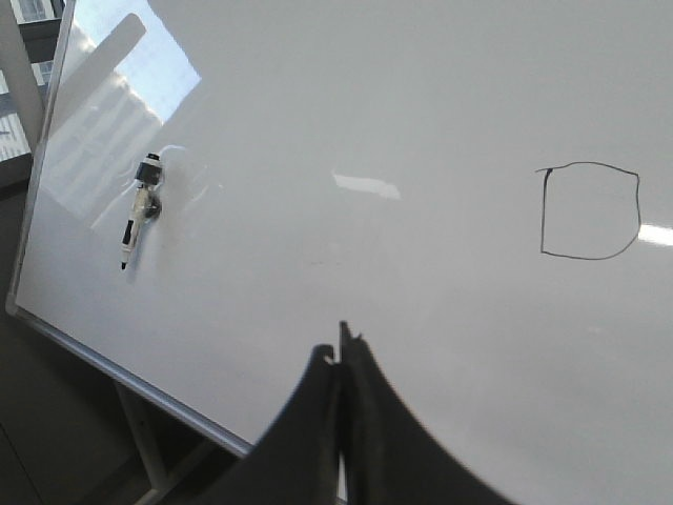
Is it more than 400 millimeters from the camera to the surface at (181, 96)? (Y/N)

Y

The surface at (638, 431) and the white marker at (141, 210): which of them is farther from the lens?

white marker at (141, 210)

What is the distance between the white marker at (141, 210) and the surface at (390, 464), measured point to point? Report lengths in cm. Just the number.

58.6

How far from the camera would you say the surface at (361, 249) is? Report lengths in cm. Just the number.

46.7

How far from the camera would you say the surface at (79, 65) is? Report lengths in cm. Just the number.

71.1

